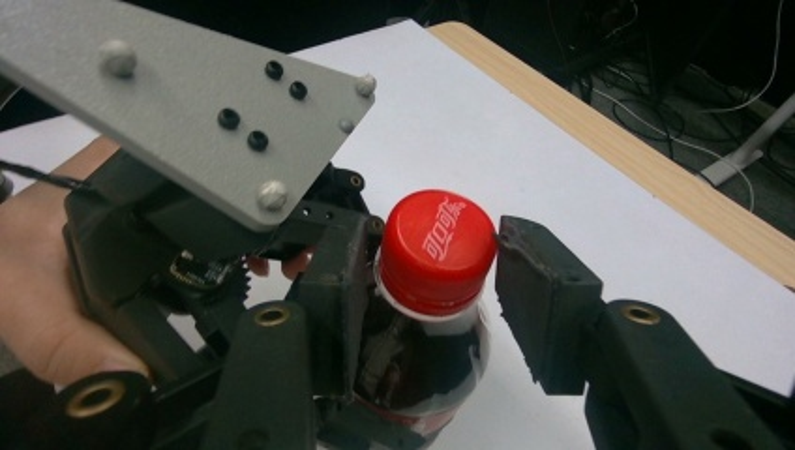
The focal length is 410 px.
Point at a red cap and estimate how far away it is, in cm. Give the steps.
Pixel: (435, 248)
Edges: (422, 316), (450, 192)
Span in pixels = √((450 − 422)² + (316 − 192)²) = 127 px
Real span ≈ 3.4 cm
Distance from the camera = focal length × real span / span in pixels = 410 × 3.4 / 127 = 11.0 cm
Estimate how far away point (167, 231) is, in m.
0.085
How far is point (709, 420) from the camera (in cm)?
5.5
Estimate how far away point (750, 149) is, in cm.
137.9
